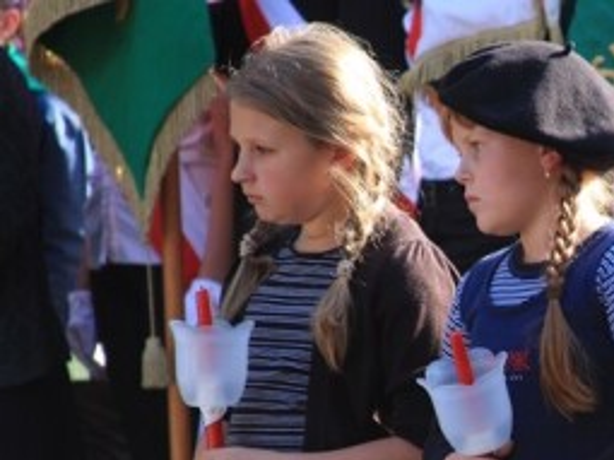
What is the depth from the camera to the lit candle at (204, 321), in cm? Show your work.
Edge pixels: (205, 287), (214, 448)
Physical span parallel to the image plane: about 29.7 cm
Span in the image = sqrt((214 - 205)^2 + (448 - 287)^2) = 161 px
Focal length: about 4760 px
Depth = focal length * physical span / span in the image = 4760 * 29.7 / 161 = 878.1 cm
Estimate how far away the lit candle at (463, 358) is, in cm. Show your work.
Edge pixels: (455, 330), (467, 385)
Physical span parallel to the image plane: about 9.0 cm
Span in the image = sqrt((467 - 455)^2 + (385 - 330)^2) = 56 px
Depth = focal length * physical span / span in the image = 4760 * 9.0 / 56 = 765.0 cm
